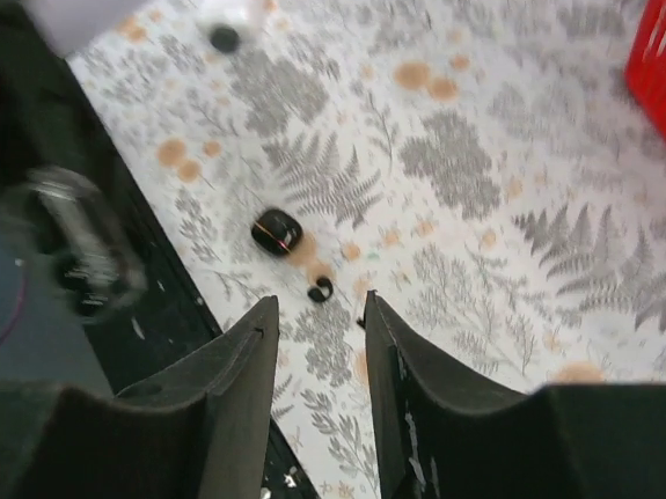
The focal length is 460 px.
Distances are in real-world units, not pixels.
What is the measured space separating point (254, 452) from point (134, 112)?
0.589 metres

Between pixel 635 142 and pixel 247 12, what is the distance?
0.459m

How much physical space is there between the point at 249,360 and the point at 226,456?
2.3 centimetres

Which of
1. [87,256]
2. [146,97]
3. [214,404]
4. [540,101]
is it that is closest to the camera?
[214,404]

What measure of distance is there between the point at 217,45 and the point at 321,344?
405 mm

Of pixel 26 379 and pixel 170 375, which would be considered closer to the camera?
pixel 170 375

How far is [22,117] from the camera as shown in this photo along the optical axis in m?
0.205

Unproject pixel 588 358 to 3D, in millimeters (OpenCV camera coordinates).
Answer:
(220, 93, 391)

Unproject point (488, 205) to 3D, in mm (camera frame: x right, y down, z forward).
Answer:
(154, -44, 453)

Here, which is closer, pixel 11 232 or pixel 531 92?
pixel 11 232

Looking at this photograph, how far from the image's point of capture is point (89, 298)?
7.66 inches

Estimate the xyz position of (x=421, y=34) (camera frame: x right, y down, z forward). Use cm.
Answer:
(10.4, -25.5, 53.5)

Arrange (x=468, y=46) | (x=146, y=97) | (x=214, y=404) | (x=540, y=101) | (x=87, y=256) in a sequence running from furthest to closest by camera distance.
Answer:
(x=146, y=97) > (x=468, y=46) > (x=540, y=101) > (x=87, y=256) > (x=214, y=404)

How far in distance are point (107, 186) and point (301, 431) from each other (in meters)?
0.292

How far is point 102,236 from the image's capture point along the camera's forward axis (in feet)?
0.603

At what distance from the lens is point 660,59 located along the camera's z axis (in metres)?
0.391

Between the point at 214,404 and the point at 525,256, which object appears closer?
the point at 214,404

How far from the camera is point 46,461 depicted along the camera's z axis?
0.110ft

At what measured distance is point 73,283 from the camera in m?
0.193

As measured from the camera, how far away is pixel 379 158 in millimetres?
494

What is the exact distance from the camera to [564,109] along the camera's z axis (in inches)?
18.43

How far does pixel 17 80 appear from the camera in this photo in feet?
0.598

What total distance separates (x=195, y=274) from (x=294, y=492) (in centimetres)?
24.0
